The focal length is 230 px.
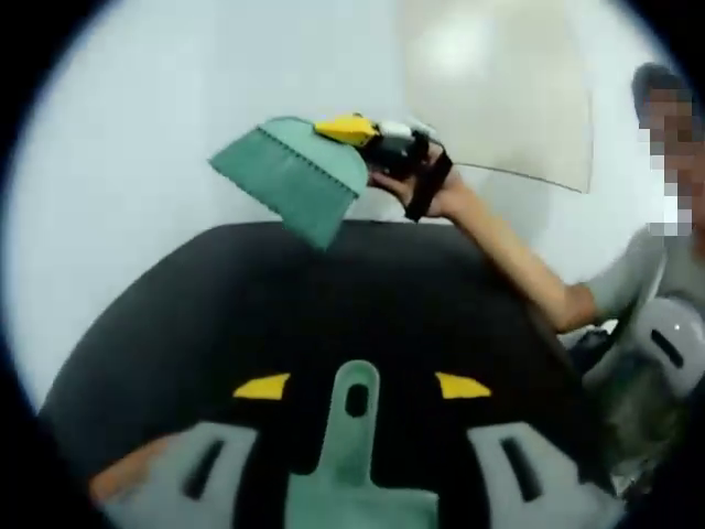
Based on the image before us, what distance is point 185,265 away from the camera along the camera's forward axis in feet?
1.11

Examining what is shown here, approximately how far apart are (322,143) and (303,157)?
28 millimetres

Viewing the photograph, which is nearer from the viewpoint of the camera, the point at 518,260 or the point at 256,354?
the point at 256,354

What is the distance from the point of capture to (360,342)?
19.9 centimetres

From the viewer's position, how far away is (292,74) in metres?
0.37

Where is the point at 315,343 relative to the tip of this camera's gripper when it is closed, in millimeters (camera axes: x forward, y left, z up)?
(74, 41, -18)

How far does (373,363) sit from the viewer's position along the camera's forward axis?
0.585 feet

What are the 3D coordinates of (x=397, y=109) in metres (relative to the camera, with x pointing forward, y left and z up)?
(0.422, -0.073, 0.348)

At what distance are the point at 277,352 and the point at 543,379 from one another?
240 mm

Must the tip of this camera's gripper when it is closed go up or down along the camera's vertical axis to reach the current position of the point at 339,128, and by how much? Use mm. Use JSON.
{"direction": "up", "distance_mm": 174}

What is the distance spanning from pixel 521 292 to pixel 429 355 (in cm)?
16.0

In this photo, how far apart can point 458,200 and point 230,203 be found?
554 millimetres

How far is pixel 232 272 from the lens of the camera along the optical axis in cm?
31.1

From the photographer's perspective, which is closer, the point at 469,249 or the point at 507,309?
the point at 507,309

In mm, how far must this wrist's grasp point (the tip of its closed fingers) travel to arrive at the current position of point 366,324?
96

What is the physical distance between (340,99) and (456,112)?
0.26 meters

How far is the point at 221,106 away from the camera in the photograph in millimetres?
396

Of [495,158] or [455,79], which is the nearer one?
[455,79]

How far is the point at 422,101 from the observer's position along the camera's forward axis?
40.9 centimetres

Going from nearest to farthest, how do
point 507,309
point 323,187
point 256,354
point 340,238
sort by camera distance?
point 323,187
point 256,354
point 507,309
point 340,238

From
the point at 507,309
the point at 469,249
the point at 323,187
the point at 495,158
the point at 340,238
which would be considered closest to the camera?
the point at 323,187

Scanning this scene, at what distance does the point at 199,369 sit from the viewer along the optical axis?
0.16 metres

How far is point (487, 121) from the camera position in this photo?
0.42 m

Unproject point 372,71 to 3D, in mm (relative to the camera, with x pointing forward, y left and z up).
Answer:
(374, -20, 432)

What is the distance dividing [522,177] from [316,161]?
1.847 feet

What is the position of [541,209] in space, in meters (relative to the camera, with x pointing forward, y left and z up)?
(0.502, -0.505, 0.164)

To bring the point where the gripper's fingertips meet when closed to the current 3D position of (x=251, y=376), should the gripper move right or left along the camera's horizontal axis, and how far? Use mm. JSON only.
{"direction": "left", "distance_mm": 90}
